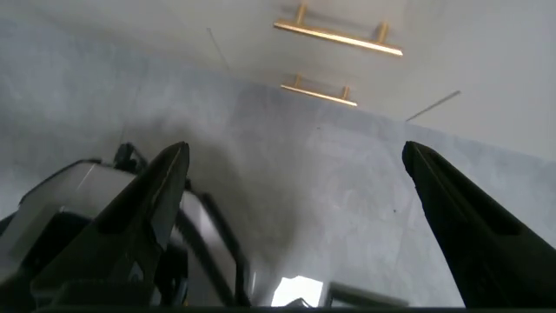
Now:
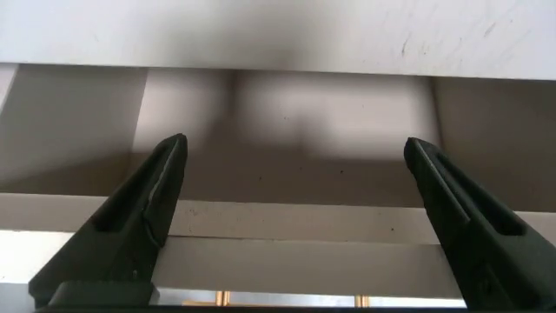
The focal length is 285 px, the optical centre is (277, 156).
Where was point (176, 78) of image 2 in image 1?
out of view
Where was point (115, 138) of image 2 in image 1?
out of view
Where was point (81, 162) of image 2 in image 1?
out of view
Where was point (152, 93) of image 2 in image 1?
out of view
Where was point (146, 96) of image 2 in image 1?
out of view
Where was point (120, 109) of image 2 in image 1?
out of view
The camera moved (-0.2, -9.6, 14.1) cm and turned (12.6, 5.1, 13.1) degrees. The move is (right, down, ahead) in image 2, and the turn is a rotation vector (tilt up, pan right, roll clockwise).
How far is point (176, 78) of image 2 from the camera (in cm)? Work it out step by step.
In image 1: out of view, so can't triangulate
Estimated depth ≈ 29.7 cm
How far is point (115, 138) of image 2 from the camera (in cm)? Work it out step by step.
In image 1: out of view, so can't triangulate
Estimated depth ≈ 26.1 cm
